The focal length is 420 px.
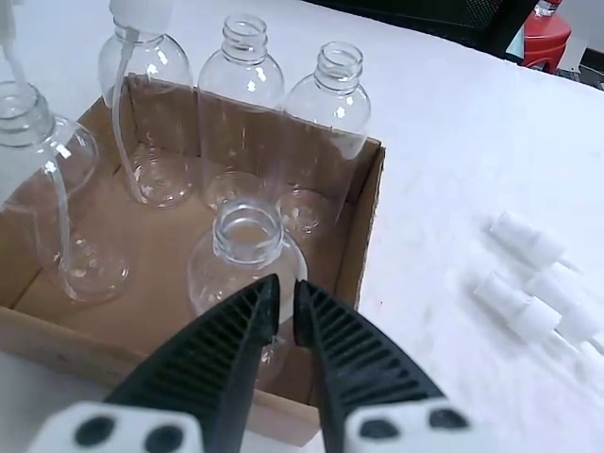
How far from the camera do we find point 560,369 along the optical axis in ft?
0.795

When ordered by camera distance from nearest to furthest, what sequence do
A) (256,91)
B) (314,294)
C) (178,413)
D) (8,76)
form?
(178,413), (314,294), (256,91), (8,76)

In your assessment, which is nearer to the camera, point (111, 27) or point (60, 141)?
point (60, 141)

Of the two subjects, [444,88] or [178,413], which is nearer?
[178,413]

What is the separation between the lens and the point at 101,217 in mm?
254

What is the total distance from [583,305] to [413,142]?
16.4 cm

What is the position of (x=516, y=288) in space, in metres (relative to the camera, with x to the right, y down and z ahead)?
(0.130, 0.039, 0.270)

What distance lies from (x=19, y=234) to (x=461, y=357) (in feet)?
0.774

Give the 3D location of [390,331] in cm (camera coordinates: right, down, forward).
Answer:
(4.5, 5.9, 24.0)

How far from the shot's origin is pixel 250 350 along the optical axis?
0.108 m

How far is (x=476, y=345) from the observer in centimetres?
24.3

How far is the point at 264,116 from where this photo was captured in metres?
0.214

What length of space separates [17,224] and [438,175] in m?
0.267

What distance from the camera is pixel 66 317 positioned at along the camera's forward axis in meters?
0.218

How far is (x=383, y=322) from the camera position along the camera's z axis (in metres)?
0.243

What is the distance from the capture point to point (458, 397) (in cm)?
22.4

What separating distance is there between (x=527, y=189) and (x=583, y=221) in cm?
4.6
